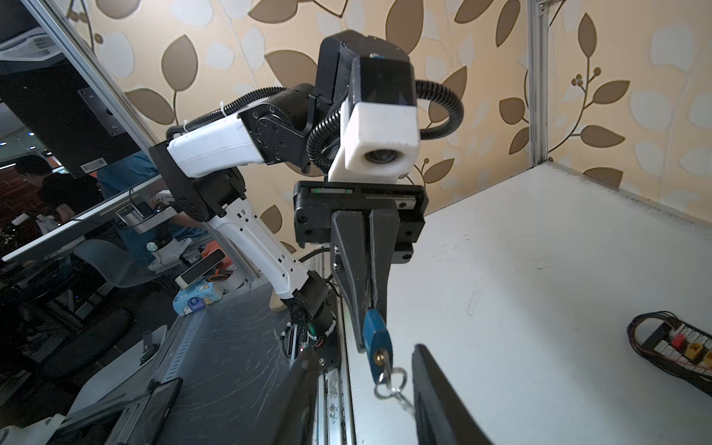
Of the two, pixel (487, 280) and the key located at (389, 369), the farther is pixel (487, 280).
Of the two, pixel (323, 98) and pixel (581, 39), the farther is pixel (581, 39).
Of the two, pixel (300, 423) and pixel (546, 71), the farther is pixel (546, 71).
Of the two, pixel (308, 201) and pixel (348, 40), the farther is pixel (348, 40).
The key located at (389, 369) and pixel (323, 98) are 20.9 cm apart.
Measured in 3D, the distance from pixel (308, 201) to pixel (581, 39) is 77.0 cm.
